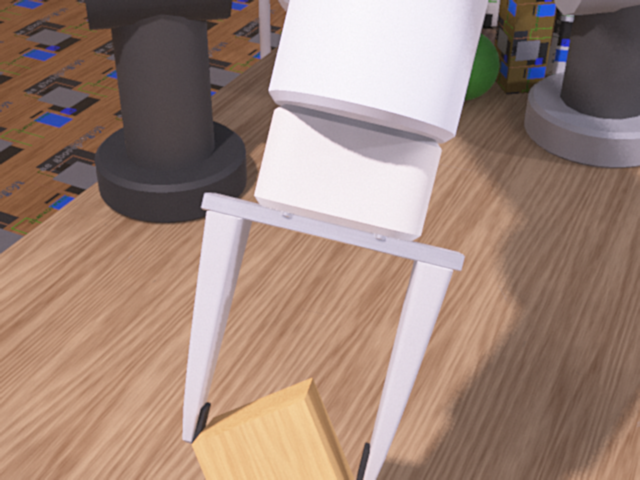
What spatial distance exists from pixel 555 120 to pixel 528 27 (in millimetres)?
125

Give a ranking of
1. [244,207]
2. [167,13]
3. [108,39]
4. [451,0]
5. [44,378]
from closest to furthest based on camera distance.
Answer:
[451,0], [244,207], [44,378], [167,13], [108,39]

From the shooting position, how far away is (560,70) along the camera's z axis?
3.067 feet

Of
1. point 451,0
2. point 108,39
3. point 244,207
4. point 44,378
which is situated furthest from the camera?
point 108,39

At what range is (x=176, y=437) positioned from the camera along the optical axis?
21.31 inches

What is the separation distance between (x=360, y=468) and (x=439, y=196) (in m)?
0.450

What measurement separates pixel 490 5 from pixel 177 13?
0.487 m

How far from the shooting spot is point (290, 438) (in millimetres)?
320

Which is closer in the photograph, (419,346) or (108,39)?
(419,346)

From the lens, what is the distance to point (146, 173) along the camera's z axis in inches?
28.25

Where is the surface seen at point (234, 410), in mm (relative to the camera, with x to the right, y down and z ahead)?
(-33, 66, 359)

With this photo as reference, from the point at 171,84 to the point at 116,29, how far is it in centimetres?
5.5

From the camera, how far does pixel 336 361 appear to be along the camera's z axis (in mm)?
596

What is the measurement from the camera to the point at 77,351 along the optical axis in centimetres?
60.1

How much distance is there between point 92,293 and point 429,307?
0.386 m

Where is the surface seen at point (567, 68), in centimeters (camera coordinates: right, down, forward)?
(21.7, -15.0, 81.1)

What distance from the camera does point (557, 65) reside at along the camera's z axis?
932 mm

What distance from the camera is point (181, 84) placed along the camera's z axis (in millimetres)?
685

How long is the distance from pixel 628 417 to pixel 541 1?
450 mm

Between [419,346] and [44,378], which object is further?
[44,378]

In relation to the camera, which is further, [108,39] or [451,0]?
[108,39]

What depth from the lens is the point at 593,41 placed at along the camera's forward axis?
0.769 m

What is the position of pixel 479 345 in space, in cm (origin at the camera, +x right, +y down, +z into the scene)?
(10.5, 7.0, 61.0)
